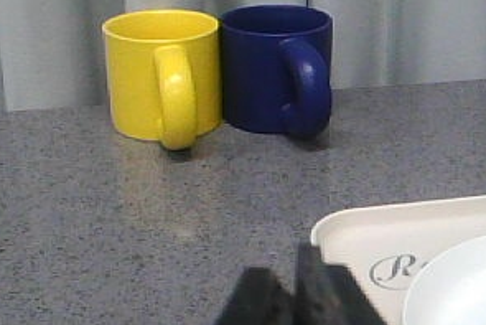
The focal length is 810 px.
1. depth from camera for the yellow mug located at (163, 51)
approx. 57.9 centimetres
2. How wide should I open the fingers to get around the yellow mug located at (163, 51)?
approx. 8.2 centimetres
